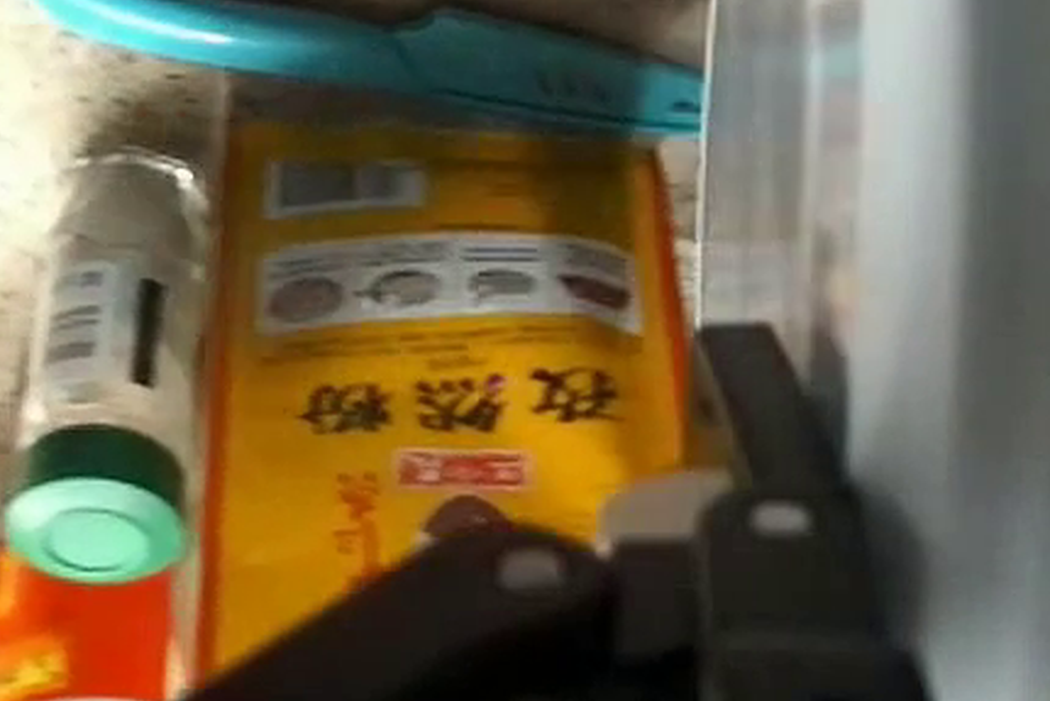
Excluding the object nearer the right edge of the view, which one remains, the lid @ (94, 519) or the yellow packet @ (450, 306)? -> The lid.
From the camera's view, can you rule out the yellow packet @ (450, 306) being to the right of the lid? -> No.
